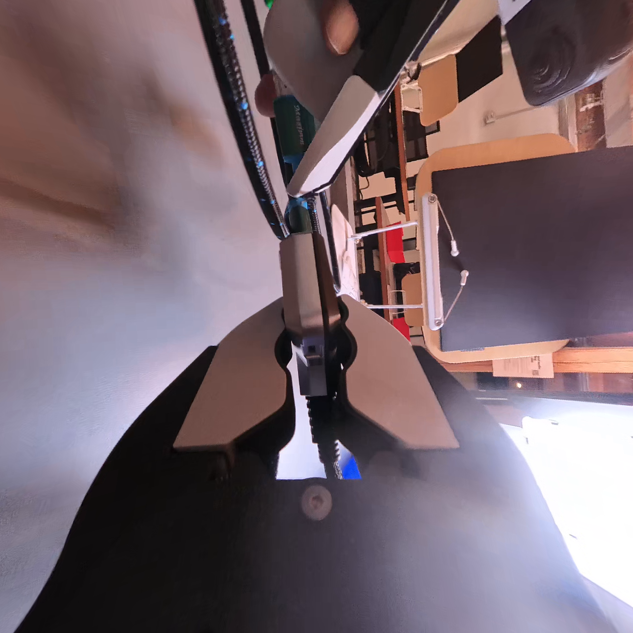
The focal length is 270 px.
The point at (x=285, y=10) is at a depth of 11 centimeters.
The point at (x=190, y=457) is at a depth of 6 centimeters.
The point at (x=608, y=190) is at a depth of 40 centimeters.
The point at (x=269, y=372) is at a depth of 8 centimeters.
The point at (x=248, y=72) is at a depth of 24 centimeters.
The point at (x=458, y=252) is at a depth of 41 centimeters.
